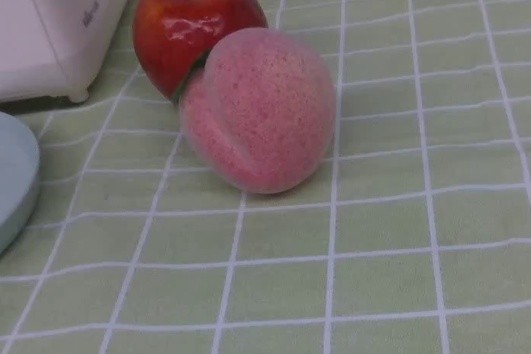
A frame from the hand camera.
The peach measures 7 cm across.
